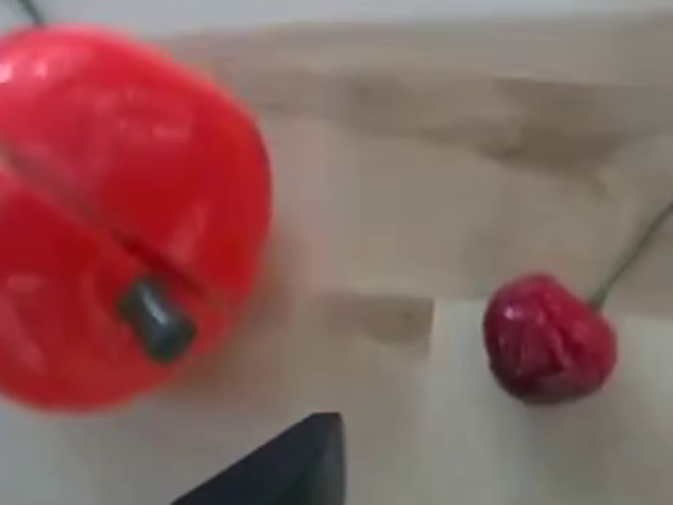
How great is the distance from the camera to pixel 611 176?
14.7cm

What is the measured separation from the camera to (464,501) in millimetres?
142

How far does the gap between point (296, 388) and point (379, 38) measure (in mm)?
70

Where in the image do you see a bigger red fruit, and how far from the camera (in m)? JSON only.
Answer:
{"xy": [68, 213], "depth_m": 0.122}

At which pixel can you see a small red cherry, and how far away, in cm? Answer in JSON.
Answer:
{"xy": [549, 338], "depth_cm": 12.8}

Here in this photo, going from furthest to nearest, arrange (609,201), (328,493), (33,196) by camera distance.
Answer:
(609,201), (33,196), (328,493)

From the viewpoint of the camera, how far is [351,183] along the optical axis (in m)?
0.16

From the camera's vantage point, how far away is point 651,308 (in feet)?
0.46

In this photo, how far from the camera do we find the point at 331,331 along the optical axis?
15.6 centimetres

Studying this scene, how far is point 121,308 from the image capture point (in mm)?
126

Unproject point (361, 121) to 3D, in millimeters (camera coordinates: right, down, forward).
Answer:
(6, -25, 163)

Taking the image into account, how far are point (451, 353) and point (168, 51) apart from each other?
85mm

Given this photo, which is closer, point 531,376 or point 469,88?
point 531,376

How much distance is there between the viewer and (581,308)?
5.08 inches

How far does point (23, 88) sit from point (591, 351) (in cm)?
9.2

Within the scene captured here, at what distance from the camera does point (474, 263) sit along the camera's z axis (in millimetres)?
150

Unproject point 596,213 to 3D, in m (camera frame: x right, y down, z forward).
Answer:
(0.048, -0.007, 0.146)

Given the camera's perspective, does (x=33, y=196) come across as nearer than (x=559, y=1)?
Yes

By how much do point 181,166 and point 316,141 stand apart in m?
0.04
